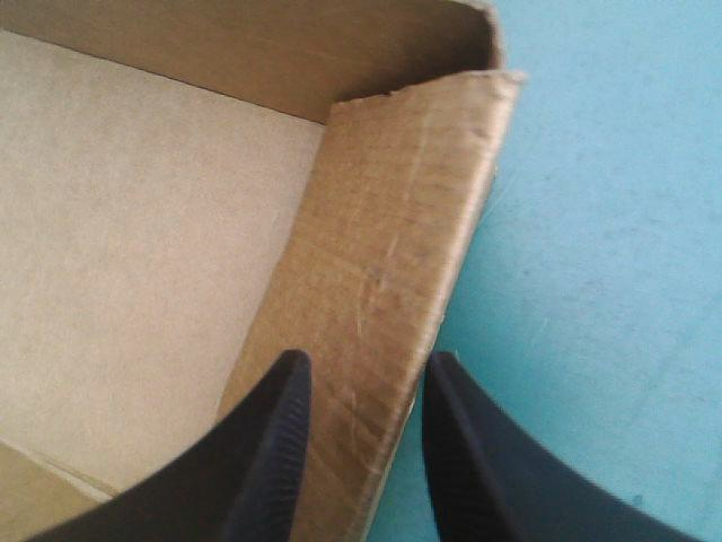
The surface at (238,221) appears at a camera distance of 22.6 cm.
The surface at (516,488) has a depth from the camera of 7.1 cm.
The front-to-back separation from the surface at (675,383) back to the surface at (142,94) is 3.5 cm.
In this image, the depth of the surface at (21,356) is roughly 24.3 cm.
